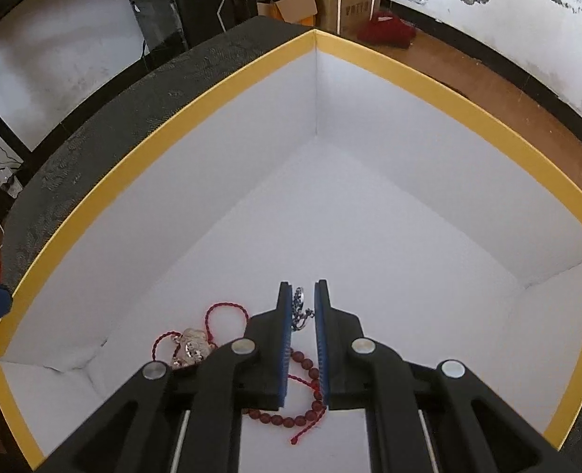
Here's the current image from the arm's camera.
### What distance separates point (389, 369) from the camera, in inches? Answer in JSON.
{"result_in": 2.7}

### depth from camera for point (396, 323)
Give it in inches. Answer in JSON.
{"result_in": 7.2}

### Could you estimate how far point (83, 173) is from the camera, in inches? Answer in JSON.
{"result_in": 10.3}

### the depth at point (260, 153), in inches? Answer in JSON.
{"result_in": 8.1}

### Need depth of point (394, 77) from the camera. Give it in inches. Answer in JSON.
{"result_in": 5.7}

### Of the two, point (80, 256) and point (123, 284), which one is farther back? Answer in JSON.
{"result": "point (123, 284)"}

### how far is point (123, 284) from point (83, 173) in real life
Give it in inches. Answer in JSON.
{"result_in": 7.2}

